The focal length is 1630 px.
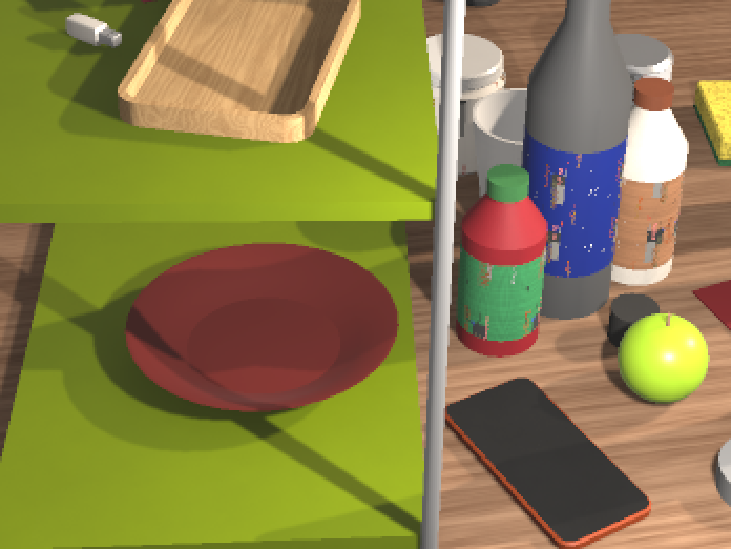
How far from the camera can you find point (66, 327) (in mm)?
1209

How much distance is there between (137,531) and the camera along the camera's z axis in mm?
1047

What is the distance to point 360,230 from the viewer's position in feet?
4.292

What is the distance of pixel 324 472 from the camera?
108.8cm

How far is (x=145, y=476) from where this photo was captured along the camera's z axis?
1086mm

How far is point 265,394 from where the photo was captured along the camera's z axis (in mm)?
1143

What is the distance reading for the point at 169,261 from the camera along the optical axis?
4.175 ft

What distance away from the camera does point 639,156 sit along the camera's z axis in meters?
1.205

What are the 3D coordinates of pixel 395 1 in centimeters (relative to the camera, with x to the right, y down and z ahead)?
(2.0, -18.1, 107.9)

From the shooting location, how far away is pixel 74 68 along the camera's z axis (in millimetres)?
1000
